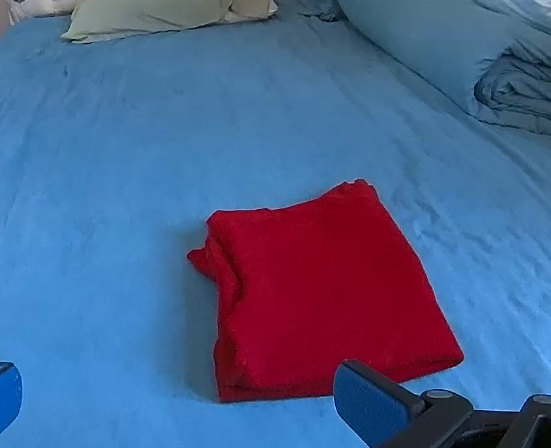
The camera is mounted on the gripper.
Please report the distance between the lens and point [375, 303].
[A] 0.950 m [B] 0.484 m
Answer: [B]
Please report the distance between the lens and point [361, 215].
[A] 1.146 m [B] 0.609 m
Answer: [B]
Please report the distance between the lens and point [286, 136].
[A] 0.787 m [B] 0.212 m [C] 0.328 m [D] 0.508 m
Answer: [A]
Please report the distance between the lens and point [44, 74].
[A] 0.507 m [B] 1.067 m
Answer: [B]
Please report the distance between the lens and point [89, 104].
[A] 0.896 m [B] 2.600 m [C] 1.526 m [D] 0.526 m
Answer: [A]
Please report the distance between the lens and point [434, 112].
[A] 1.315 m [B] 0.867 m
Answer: [B]
